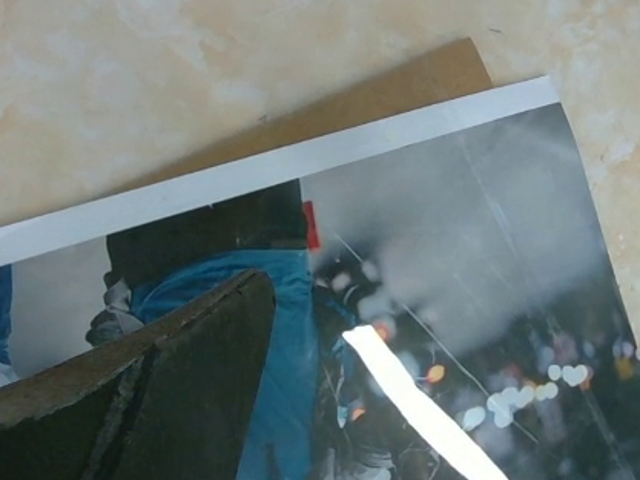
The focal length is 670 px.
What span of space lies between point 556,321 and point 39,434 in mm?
300

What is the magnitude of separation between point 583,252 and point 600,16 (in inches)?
5.23

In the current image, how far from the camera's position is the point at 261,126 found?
0.329 metres

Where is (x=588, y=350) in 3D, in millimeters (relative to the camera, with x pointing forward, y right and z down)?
(336, 142, 59)

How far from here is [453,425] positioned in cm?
33.1

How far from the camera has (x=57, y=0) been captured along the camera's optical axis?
1.062 feet

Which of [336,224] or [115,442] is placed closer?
[115,442]

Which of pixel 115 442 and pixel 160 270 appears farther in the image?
pixel 160 270

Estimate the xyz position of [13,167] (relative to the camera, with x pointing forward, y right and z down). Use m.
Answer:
(0.323, -0.132, -0.033)

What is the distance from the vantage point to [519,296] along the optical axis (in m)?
0.334

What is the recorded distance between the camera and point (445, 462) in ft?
1.086

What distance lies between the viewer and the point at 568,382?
0.335m

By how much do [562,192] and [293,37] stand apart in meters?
0.158

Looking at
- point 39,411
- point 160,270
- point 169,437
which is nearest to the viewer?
point 39,411

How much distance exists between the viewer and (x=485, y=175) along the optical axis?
1.083 ft

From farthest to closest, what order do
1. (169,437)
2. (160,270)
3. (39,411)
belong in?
(160,270), (169,437), (39,411)

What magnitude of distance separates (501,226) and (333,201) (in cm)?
8.6

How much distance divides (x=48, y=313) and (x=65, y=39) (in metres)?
0.123

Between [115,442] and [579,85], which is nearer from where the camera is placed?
[115,442]

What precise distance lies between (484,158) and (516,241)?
46 millimetres

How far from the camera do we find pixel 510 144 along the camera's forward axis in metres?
0.330

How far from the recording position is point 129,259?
323 millimetres

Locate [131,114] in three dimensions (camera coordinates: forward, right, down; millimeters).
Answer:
(325, -85, -59)
